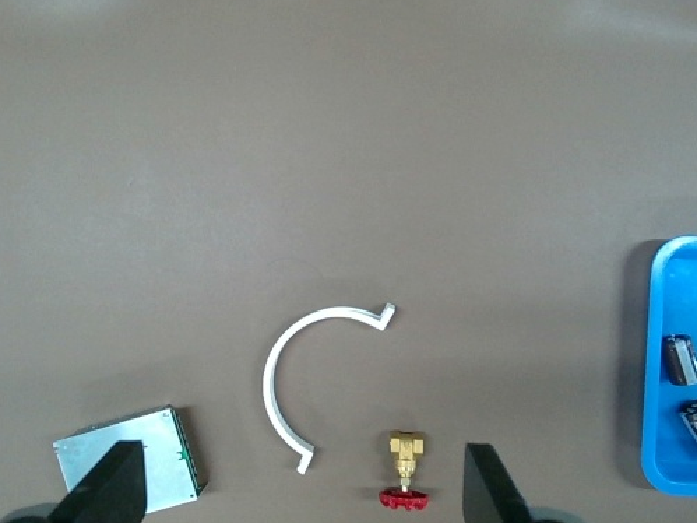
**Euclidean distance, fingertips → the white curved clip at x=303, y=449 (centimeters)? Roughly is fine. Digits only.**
42

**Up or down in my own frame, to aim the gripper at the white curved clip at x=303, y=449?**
down

